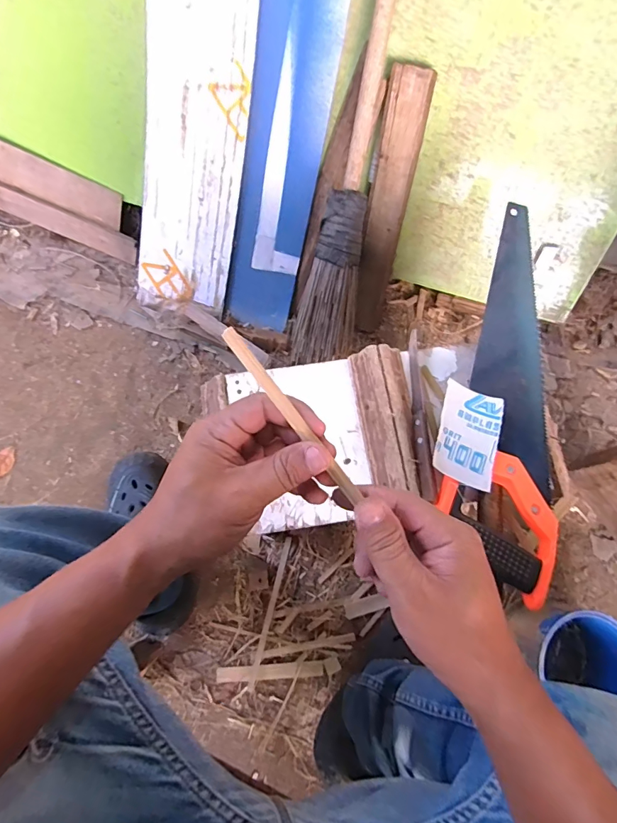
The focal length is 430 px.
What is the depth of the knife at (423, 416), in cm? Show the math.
Edge pixels: (410, 331), (430, 501)
Real size across the line of sight ≈ 18.2 cm
Size in pixels = √((430 - 410)² + (501 - 331)²) = 171 px
Depth = focal length × real size / size in pixels = 430 × 18.2 / 171 = 45.8 cm
